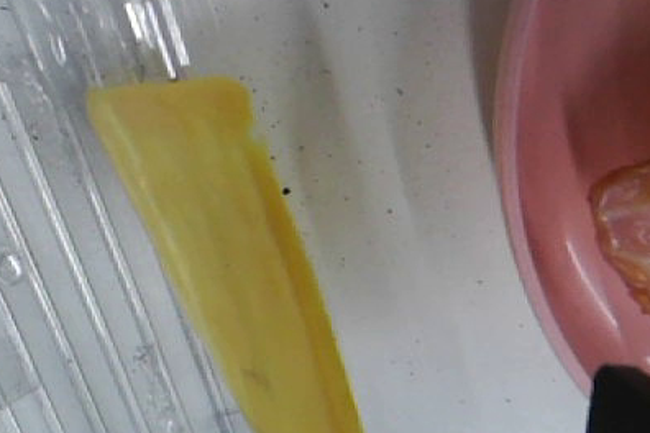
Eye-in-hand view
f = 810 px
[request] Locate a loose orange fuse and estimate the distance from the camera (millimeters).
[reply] I can't tell, because I don't see any loose orange fuse.
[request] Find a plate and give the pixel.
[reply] (555, 269)
